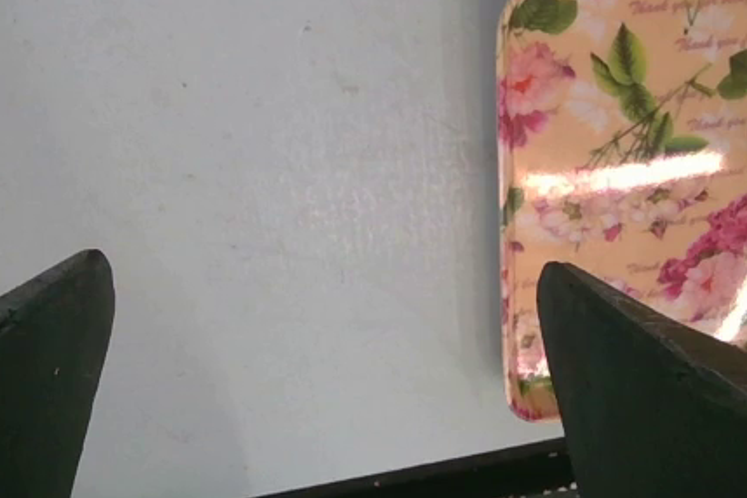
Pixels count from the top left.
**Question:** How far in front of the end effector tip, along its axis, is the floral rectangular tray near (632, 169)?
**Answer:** around 12.4 cm

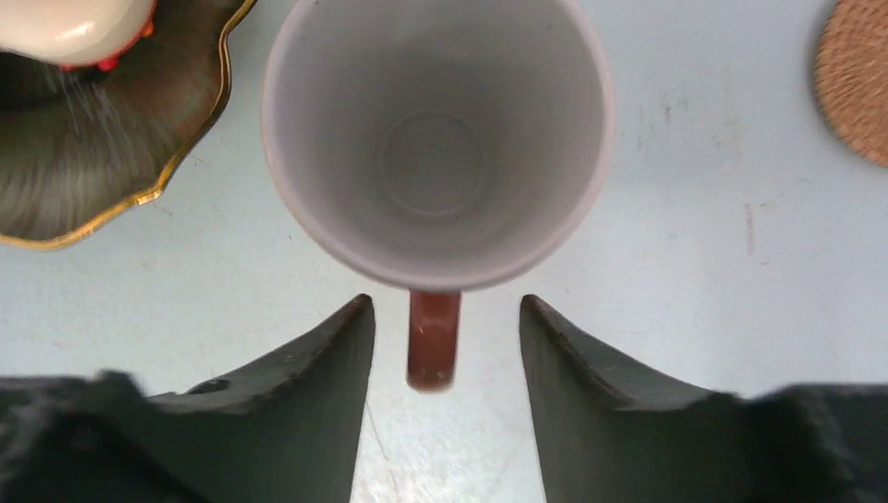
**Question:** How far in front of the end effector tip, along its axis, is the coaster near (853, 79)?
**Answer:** around 12.1 cm

